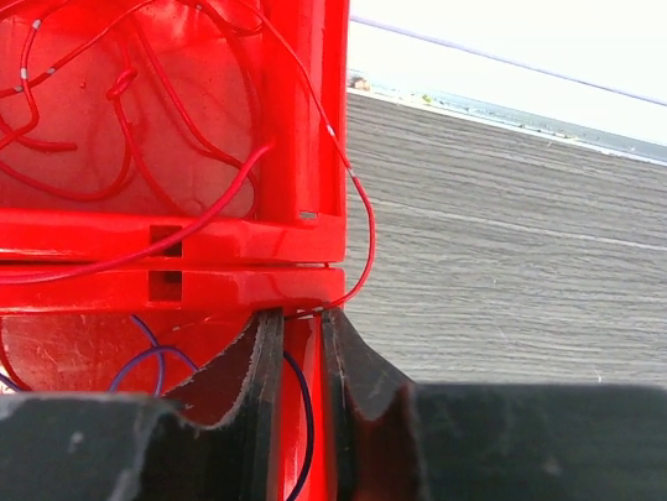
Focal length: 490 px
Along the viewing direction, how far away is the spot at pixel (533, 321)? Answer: The depth is 8.7 in.
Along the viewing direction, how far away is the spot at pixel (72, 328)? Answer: The depth is 6.3 in.
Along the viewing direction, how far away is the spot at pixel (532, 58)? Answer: The depth is 8.8 in.
